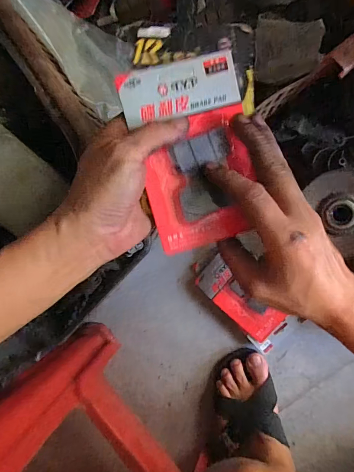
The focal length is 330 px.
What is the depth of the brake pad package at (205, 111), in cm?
28.7
